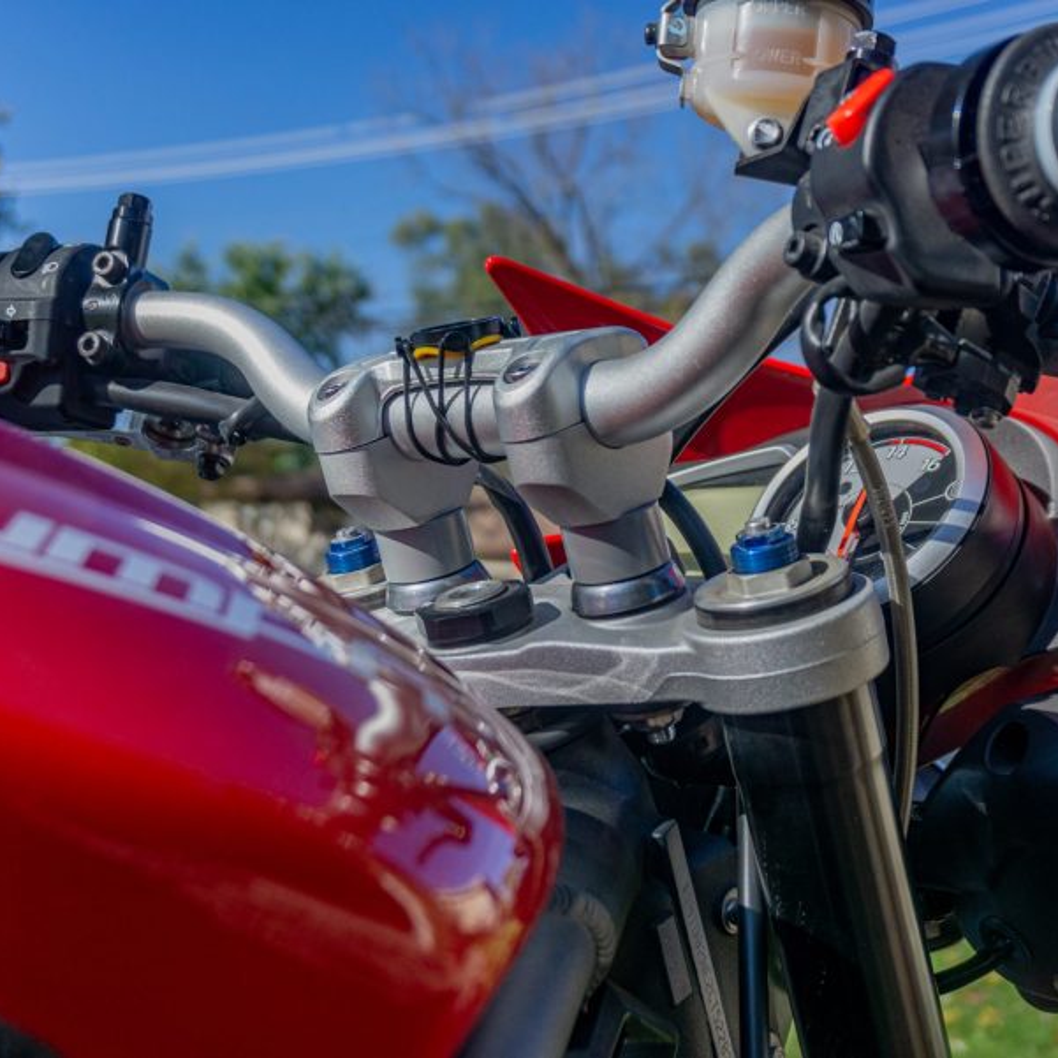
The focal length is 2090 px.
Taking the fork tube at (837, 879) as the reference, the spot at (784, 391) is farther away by 28.7 cm.
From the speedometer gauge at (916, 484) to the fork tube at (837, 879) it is 21.3 cm.
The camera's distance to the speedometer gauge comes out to 82.6 cm.
